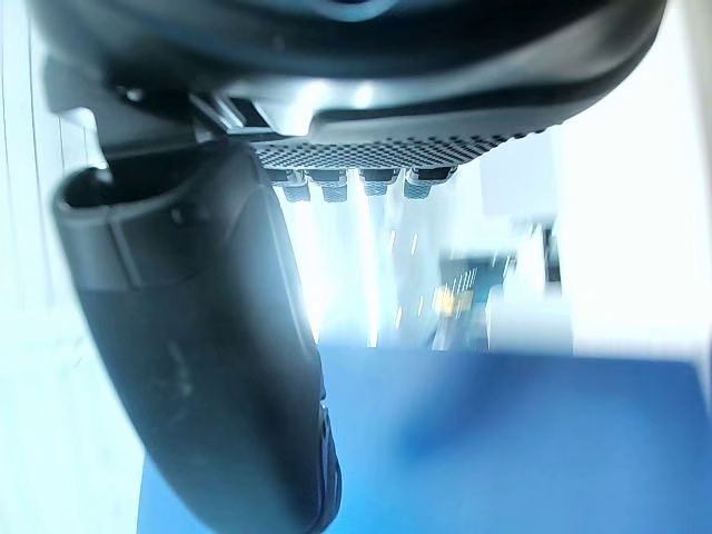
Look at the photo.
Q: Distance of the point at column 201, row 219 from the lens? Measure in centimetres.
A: 4.5 cm
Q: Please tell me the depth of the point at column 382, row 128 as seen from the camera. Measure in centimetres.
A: 6.4 cm
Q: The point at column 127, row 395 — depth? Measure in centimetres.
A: 5.6 cm
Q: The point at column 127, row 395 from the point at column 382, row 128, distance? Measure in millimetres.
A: 65 mm
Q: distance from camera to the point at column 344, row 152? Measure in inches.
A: 3.2 in
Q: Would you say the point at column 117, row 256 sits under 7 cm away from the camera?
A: Yes
